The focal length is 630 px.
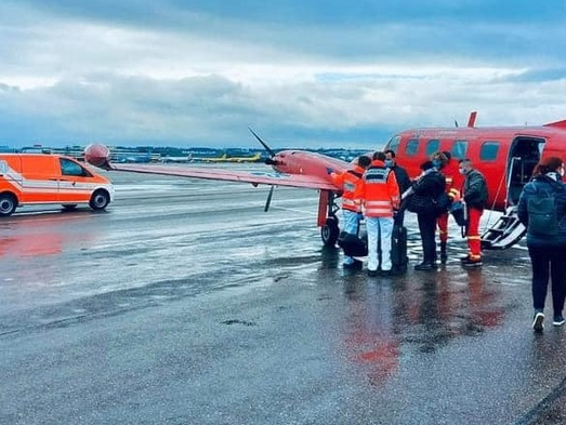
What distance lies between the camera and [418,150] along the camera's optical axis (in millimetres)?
16262

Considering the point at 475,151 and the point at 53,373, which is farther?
the point at 475,151

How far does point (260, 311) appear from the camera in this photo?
823cm

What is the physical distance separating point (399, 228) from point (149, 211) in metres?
13.9

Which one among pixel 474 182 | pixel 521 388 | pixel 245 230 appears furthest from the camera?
pixel 245 230

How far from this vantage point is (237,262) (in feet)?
39.9

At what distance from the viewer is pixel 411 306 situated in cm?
845

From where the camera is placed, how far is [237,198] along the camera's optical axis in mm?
32613

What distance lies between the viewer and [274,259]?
12.5m

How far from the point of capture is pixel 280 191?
4024 centimetres

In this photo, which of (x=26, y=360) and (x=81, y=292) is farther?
(x=81, y=292)

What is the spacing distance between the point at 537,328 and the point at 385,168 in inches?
169

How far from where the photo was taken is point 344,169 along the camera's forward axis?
52.6 feet

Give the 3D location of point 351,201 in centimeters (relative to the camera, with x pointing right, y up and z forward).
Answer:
(124, 20, 1147)

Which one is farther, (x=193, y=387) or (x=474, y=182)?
(x=474, y=182)

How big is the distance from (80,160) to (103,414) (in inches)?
862

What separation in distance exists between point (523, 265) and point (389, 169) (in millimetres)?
3329

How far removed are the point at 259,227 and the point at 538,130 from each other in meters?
8.23

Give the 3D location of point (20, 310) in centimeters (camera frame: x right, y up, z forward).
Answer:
(-331, -123, 851)

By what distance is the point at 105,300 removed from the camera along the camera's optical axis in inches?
356

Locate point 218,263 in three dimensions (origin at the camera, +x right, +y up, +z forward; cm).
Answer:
(-118, -93, 1202)

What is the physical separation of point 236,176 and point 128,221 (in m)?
5.71

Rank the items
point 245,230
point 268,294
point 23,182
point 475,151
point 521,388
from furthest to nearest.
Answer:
point 23,182, point 245,230, point 475,151, point 268,294, point 521,388
